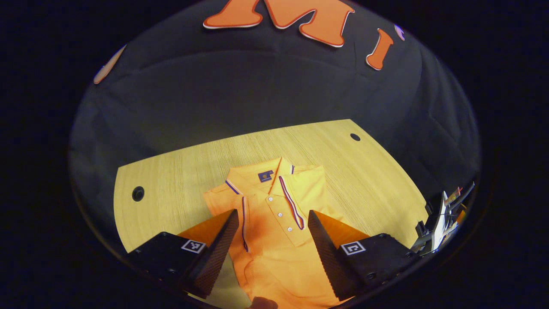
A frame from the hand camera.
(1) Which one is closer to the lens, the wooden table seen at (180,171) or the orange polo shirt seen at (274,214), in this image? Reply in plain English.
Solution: Comparing the wooden table seen at (180,171) and the orange polo shirt seen at (274,214), the smaller distance from the camera belongs to the orange polo shirt.
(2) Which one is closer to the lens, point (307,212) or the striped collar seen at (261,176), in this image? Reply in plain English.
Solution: Comparing point (307,212) and the striped collar seen at (261,176), the smaller distance from the camera belongs to point (307,212).
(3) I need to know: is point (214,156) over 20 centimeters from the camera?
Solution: Yes
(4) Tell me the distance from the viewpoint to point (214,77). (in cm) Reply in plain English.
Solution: Measured from the camera, point (214,77) is 23.8 centimeters away.
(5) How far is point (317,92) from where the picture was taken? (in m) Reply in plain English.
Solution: The camera sees point (317,92) at a depth of 0.388 meters.
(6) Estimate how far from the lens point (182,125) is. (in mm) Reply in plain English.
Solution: Along the camera's viewing axis, point (182,125) is 310 millimeters out.
